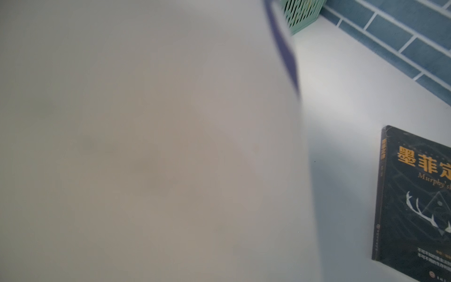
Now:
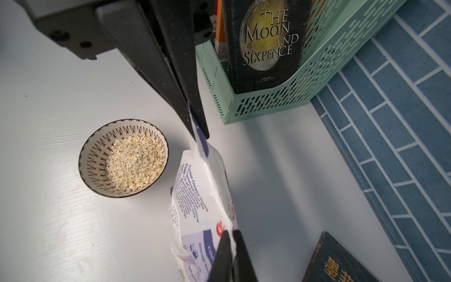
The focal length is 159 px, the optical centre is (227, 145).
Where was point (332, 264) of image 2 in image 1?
[405, 152]
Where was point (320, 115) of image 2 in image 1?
[336, 25]
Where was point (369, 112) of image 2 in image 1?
out of view
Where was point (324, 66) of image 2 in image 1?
out of view
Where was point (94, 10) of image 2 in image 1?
moved
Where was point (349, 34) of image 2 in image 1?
out of view
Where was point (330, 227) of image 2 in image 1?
[388, 122]
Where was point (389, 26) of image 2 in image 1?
out of view
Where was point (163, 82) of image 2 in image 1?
moved
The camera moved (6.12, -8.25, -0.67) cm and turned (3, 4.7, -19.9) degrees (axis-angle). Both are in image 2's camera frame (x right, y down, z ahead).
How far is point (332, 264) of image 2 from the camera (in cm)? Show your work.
Match in image 1: (405, 152)
Lens distortion: small, but non-square pixels can throw off triangulation
Estimated depth ~ 29.4 cm
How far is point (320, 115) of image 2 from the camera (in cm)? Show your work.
Match in image 1: (336, 25)
Lens distortion: small, but non-square pixels can throw off triangulation
Estimated depth ~ 47.4 cm
